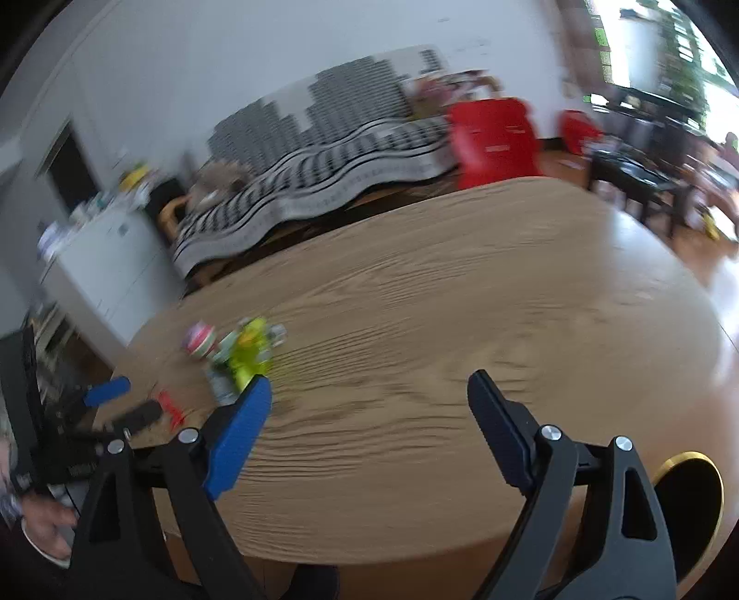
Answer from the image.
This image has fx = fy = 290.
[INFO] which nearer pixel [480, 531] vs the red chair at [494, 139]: pixel [480, 531]
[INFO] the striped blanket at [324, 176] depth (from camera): 1017 millimeters
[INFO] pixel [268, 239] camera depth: 1124 millimeters
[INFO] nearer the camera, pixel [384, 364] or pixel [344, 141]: pixel [384, 364]
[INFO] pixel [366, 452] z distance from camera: 222 millimeters
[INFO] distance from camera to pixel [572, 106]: 1394 millimeters
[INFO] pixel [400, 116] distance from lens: 1288 millimeters
